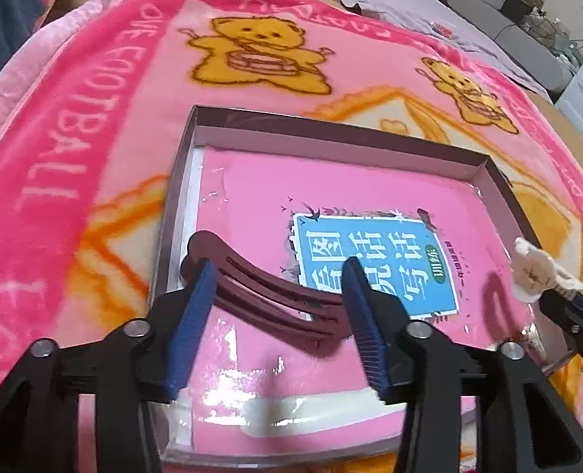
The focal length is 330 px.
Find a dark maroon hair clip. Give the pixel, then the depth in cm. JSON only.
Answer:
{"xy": [272, 301], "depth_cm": 18.5}

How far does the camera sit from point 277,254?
8.39 inches

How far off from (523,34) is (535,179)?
5.521 ft

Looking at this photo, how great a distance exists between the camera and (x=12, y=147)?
0.629 feet

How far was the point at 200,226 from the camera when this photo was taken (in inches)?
8.25

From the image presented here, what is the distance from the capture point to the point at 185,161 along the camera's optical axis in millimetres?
211

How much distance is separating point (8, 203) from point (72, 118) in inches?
3.85

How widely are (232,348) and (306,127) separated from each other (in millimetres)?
175

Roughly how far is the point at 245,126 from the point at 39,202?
167mm

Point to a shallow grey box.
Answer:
[192, 168]

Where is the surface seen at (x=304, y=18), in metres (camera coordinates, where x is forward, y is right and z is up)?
(0.454, 0.026, 0.353)

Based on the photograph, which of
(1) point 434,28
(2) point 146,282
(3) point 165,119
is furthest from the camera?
(1) point 434,28

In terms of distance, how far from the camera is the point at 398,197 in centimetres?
27.6

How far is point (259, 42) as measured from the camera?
0.371 m

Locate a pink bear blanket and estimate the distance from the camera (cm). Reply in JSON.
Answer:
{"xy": [63, 147], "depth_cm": 21.0}

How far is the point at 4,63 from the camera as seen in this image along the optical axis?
0.190 metres

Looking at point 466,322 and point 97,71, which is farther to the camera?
point 97,71

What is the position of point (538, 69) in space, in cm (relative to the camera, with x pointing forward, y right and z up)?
(123.7, 137.4, 83.2)

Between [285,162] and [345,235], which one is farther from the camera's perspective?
[285,162]

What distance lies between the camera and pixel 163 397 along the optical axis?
2.59 inches
